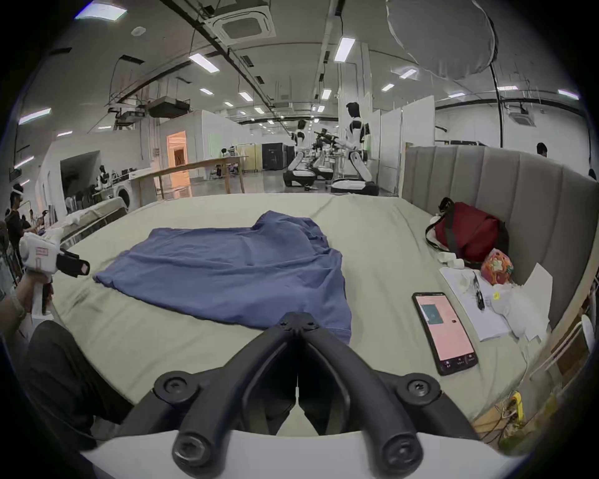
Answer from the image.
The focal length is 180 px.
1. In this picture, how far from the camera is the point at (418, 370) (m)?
approximately 0.153 m
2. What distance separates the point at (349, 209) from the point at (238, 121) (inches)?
approximately 355.0 in
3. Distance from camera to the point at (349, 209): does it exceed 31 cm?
yes
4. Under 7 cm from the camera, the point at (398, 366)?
no
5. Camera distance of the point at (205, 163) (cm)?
approximately 174.9 cm
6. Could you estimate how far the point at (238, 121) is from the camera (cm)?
approximately 705.1 cm
